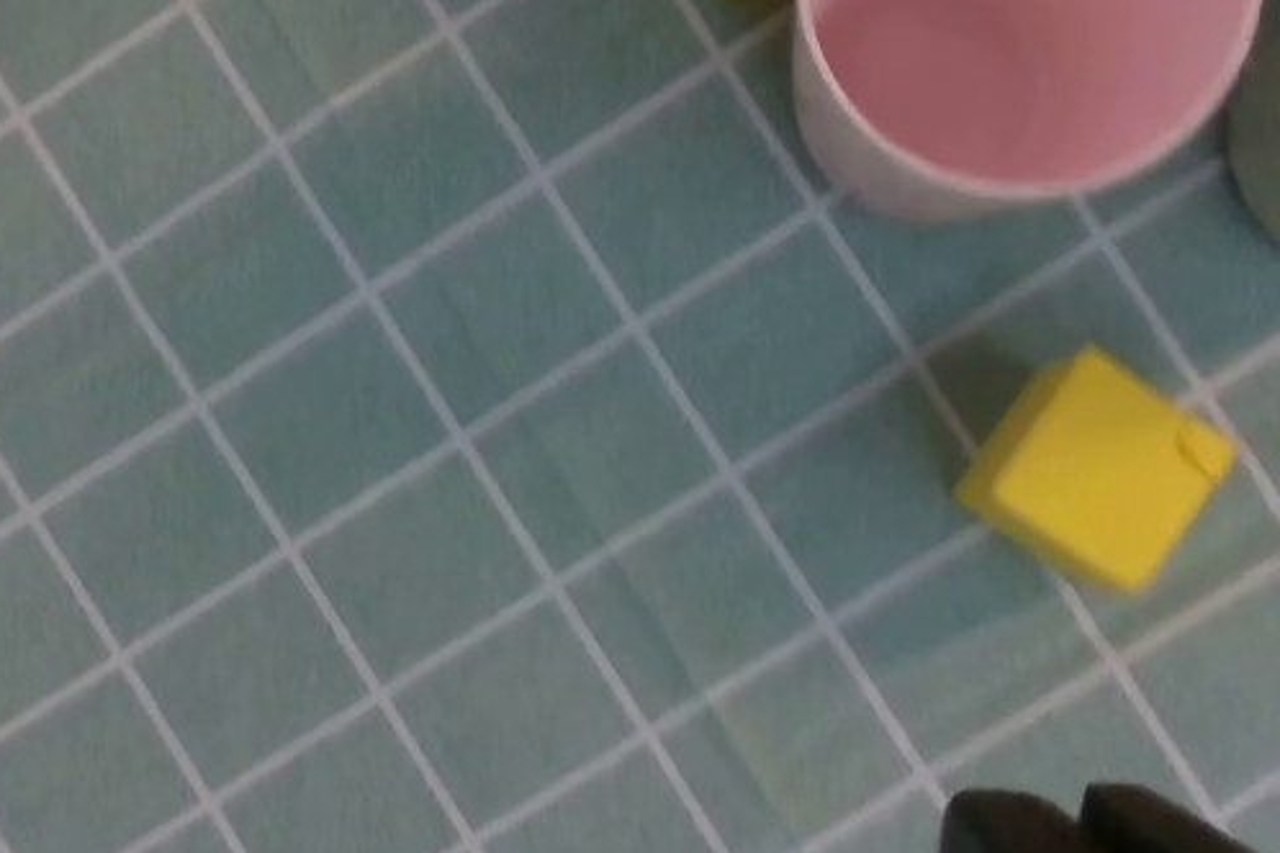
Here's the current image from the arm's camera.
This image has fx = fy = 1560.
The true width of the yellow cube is 0.044 meters.
